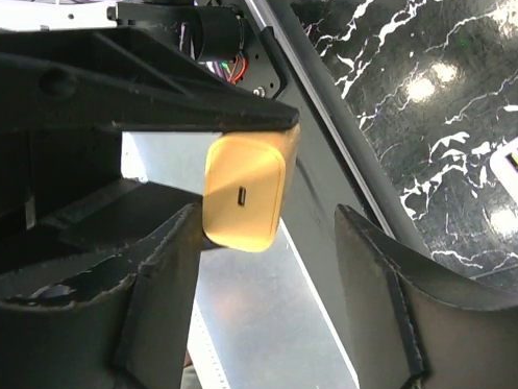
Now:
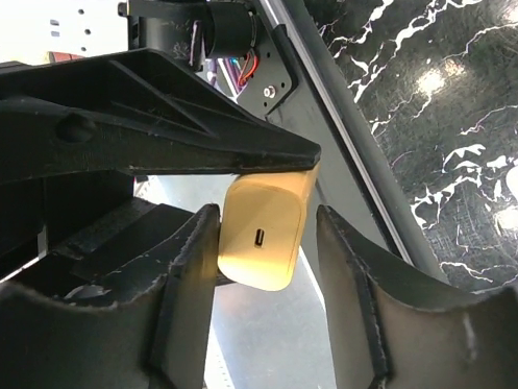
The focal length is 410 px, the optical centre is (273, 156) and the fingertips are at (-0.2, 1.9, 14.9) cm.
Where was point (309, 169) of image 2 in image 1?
[287, 129]
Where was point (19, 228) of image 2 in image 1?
[6, 196]
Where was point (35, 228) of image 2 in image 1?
[23, 197]
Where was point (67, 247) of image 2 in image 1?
[54, 218]
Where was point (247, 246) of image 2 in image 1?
[230, 206]
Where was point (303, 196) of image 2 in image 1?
[284, 155]
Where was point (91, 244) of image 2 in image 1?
[78, 215]
